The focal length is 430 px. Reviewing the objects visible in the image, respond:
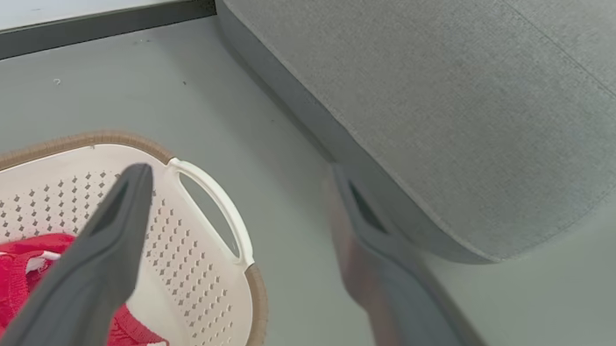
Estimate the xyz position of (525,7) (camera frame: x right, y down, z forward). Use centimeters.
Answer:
(19.8, -15.1, 40.4)

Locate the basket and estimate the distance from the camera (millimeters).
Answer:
(203, 303), 388 millimeters

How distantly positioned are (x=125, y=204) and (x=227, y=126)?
54.3cm

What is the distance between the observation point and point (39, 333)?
0.060 meters

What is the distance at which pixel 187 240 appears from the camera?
14.99 inches

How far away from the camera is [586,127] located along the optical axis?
40.5 centimetres

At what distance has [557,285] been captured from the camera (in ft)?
2.489

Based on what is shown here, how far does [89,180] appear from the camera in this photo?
1.211 ft

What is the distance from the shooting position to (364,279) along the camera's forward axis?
0.084m

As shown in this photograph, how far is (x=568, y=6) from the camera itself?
0.410 meters

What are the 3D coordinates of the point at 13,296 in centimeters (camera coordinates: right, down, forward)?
(-22.8, 9.8, 32.1)

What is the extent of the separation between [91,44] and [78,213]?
1.028 feet

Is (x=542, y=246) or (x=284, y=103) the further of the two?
(x=284, y=103)

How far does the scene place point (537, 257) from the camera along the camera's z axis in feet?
2.521

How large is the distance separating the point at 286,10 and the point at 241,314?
0.364 m

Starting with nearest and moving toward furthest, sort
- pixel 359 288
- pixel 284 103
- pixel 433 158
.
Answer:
pixel 359 288, pixel 433 158, pixel 284 103

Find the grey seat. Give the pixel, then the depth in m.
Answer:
(457, 58), 0.431 m

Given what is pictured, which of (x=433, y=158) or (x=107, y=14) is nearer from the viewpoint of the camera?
(x=433, y=158)

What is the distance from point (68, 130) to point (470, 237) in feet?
1.589
